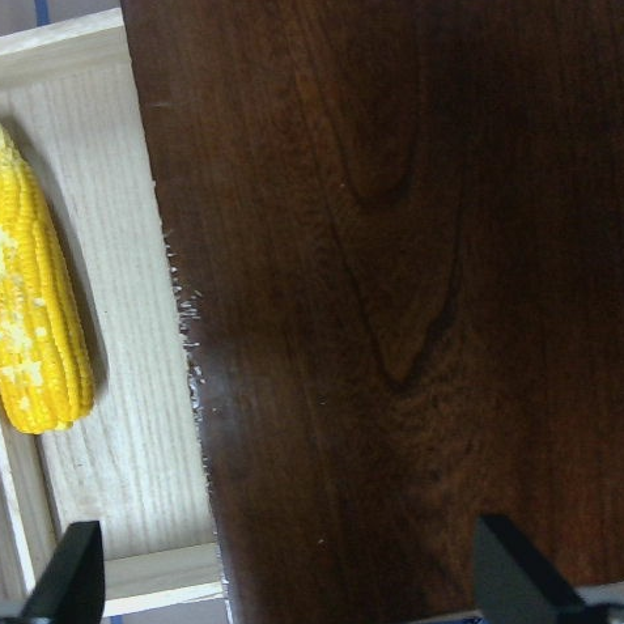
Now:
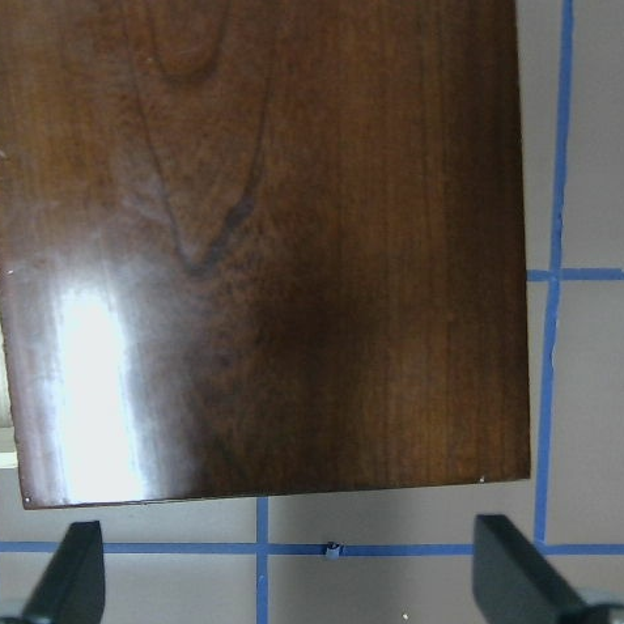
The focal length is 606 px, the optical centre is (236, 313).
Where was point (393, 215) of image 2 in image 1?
[592, 312]
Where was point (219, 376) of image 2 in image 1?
[433, 491]
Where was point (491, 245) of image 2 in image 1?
out of view
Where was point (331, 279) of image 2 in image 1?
[538, 381]
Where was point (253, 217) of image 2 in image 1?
[454, 329]
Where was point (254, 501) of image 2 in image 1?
hidden
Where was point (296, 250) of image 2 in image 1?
[500, 357]
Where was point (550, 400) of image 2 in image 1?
out of view
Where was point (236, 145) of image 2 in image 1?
[432, 260]
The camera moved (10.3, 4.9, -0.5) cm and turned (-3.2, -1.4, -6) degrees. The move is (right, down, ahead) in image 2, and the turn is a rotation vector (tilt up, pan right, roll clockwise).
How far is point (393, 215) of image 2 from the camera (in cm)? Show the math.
In image 1: (592, 312)
Lens distortion: small
Corrected for the turn = (592, 312) rotated by (3.2, 1.4, 6) degrees = (612, 317)
Disparity in x = 612 − 393 = 219 px
Pixels from centre = 612 − 236 = 376 px
Depth = (focal length × move right − pixels from centre × move ahead) ÷ disparity = (606 × 10.3 − 376 × (-0.5)) ÷ 219 = (6241.8 − (-188)) ÷ 219 = 6429.8 ÷ 219 = 29.4 cm
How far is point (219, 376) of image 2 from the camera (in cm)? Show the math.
In image 1: (433, 491)
Lens distortion: small
Corrected for the turn = (433, 491) rotated by (3.2, 1.4, 6) degrees = (428, 476)
Disparity in x = 428 − 219 = 209 px
Pixels from centre = 428 − 236 = 192 px
Depth = (focal length × move right − pixels from centre × move ahead) ÷ disparity = (606 × 10.3 − 192 × (-0.5)) ÷ 209 = (6241.8 − (-96)) ÷ 209 = 6337.8 ÷ 209 = 30.3 cm
